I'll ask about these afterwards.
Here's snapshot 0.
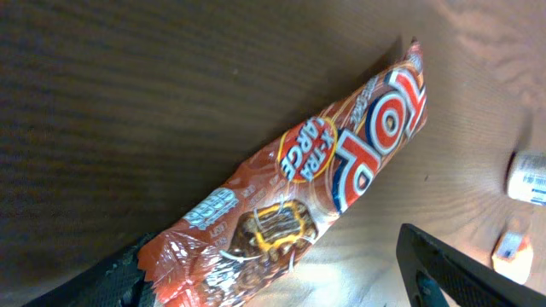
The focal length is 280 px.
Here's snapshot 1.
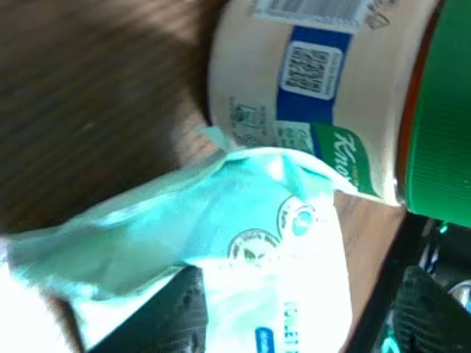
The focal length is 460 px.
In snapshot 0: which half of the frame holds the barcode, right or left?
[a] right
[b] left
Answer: [a] right
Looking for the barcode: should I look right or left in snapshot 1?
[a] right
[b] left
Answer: [a] right
